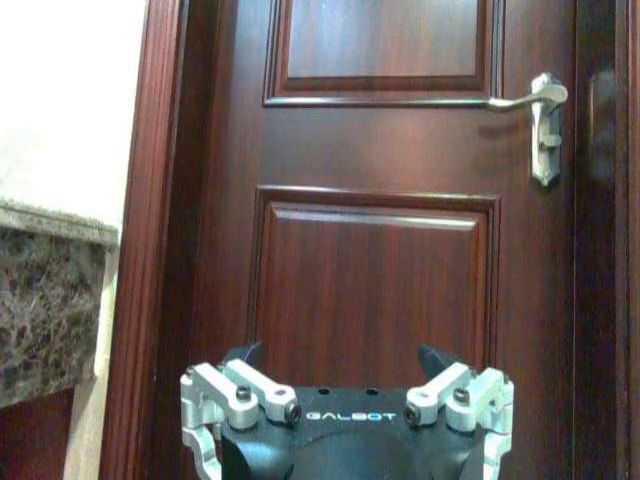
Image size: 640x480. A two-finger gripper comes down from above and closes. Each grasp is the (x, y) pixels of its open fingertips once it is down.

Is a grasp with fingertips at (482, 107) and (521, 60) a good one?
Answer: No

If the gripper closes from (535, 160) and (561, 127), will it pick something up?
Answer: No

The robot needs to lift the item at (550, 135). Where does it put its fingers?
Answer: [[520, 94], [523, 124]]

